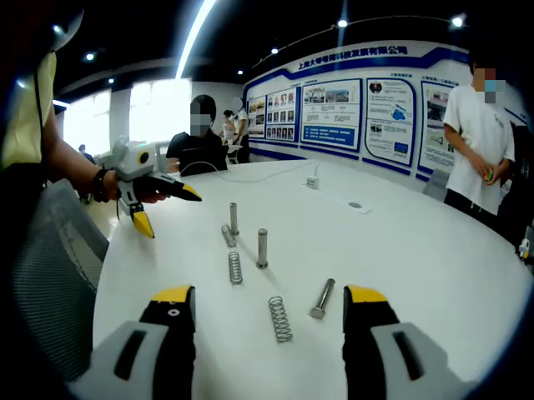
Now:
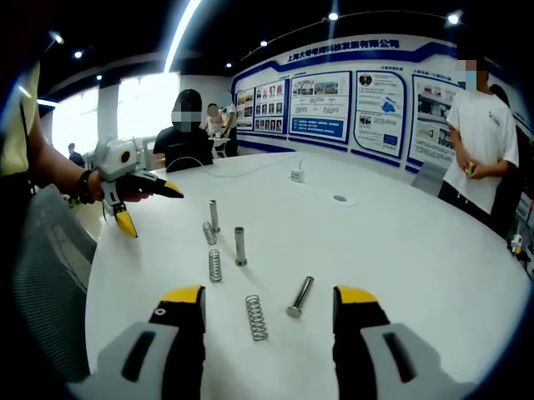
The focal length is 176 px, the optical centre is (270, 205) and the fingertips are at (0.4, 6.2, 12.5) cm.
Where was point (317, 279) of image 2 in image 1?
[337, 281]
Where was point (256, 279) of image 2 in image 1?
[276, 281]
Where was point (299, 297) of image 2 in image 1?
[322, 298]
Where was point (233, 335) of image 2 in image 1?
[255, 337]
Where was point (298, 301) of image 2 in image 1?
[321, 302]
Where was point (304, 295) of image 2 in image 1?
[327, 296]
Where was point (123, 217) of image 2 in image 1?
[140, 217]
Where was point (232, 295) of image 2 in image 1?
[253, 296]
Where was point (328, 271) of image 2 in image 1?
[347, 273]
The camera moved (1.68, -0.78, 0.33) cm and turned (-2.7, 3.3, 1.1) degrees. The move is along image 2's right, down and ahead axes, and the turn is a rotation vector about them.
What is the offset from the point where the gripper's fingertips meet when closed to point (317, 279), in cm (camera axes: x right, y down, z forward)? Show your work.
Same point in image 1: (337, 281)
Lens distortion: too large to triangulate
Depth ≈ 21.4 cm
Right of the camera ≈ 6.3 cm
Down from the camera ≈ 9.9 cm
From the fingertips = (right, down, depth) - fingertips = (6.3, 9.9, 21.4) - (0.4, 6.2, 12.5) = (5.9, 3.7, 8.9) cm
Between the fingers? no
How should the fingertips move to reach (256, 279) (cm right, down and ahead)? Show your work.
Same point in image 1: (276, 281)
Lens distortion: too large to triangulate
Depth ≈ 21.1 cm
Right of the camera ≈ -1.7 cm
Down from the camera ≈ 9.5 cm
From the fingertips = (right, down, depth) - fingertips = (-1.7, 9.5, 21.1) - (0.4, 6.2, 12.5) = (-2.1, 3.3, 8.6) cm
Between the fingers? no
